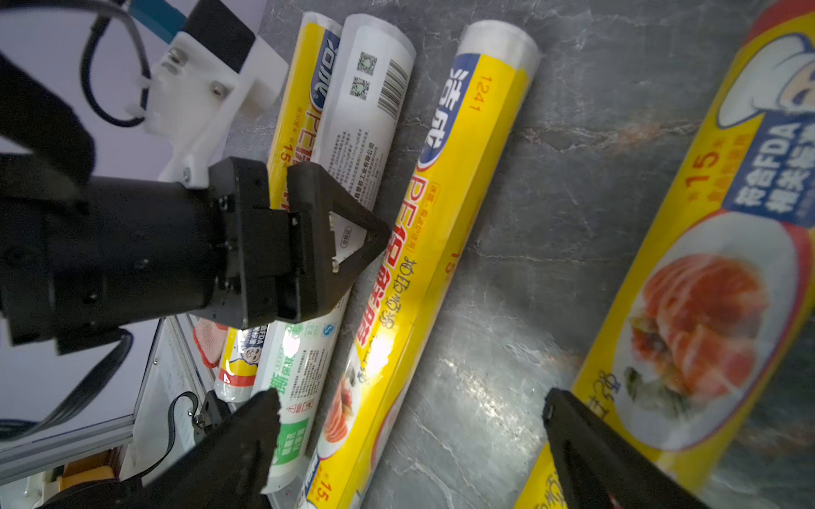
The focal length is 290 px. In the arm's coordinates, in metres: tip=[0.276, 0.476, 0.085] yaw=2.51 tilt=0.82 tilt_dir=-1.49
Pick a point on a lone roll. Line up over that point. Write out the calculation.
Lone roll: at (706, 265)
Going straight down, the gripper lands at: (487, 365)
Gap right in the picture: about 0.081 m
Gap up in the picture: about 0.045 m
Picture right, in the arm's axes = (cos(yaw), sin(yaw)) = (cos(2.51), sin(2.51)) = (-0.807, 0.590)
Picture up, in the arm's axes = (-sin(yaw), cos(yaw)) = (-0.590, -0.807)
Move = gap right * picture right + gap up * picture up = 0.081 * (-0.807, 0.590) + 0.045 * (-0.590, -0.807) = (-0.092, 0.011) m
New position = tip + move = (0.276, 0.476) + (-0.092, 0.011) = (0.184, 0.487) m
Distance to move = sqrt((-0.092)^2 + 0.011^2) = 0.093 m
Lined up already (within 0.02 m)? 0.093 >= 0.02, so no
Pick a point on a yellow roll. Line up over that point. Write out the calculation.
Yellow roll: at (437, 221)
Going straight down, the gripper lands at: (487, 365)
Gap right in the picture: about -0.012 m
Gap up in the picture: about 0.069 m
Picture right, in the arm's axes = (cos(yaw), sin(yaw)) = (cos(2.51), sin(2.51)) = (-0.807, 0.590)
Picture up, in the arm's axes = (-sin(yaw), cos(yaw)) = (-0.590, -0.807)
Move = gap right * picture right + gap up * picture up = -0.012 * (-0.807, 0.590) + 0.069 * (-0.590, -0.807) = (-0.031, -0.063) m
New position = tip + move = (0.276, 0.476) + (-0.031, -0.063) = (0.245, 0.413) m
Distance to move = sqrt((-0.031)^2 + (-0.063)^2) = 0.070 m
Lined up already (within 0.02 m)? 0.070 >= 0.02, so no
